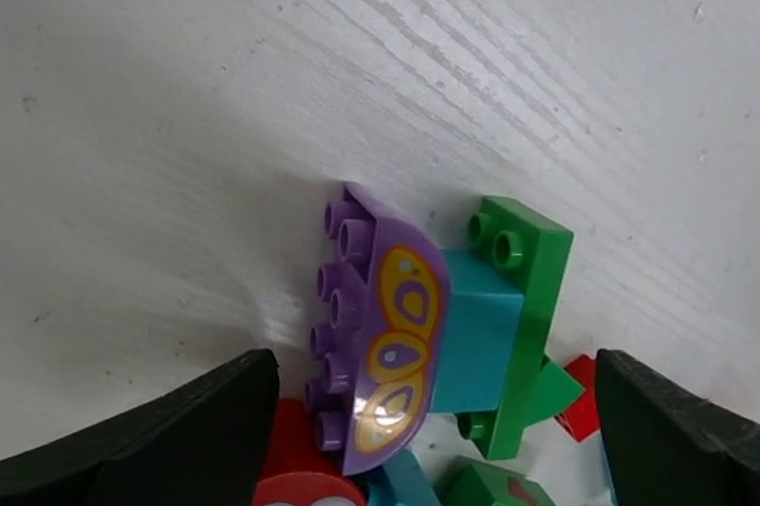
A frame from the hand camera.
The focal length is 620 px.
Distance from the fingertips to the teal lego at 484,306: 0.8 in.
